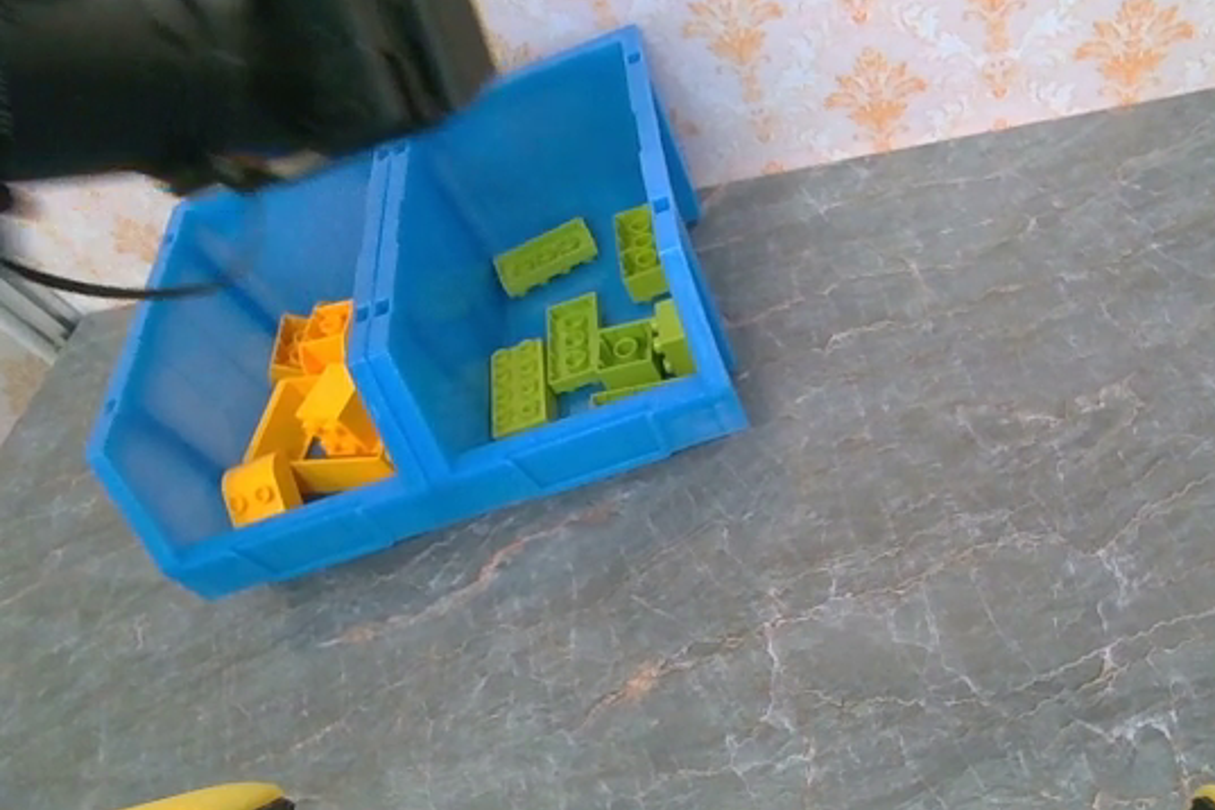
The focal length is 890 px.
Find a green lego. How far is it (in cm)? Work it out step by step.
Position in the image: (539, 261)
Edges: (500, 280), (591, 235)
Span in pixels = √((591 − 500)² + (280 − 235)²) = 102 px
Actual span ≈ 6.5 cm
Distance from the camera = focal length × actual span / span in pixels = 890 × 6.5 / 102 = 56.7 cm
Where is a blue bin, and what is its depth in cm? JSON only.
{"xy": [399, 229], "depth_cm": 45.2}
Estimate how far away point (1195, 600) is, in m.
0.348
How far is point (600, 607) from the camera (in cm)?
42.6
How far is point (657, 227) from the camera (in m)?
0.391
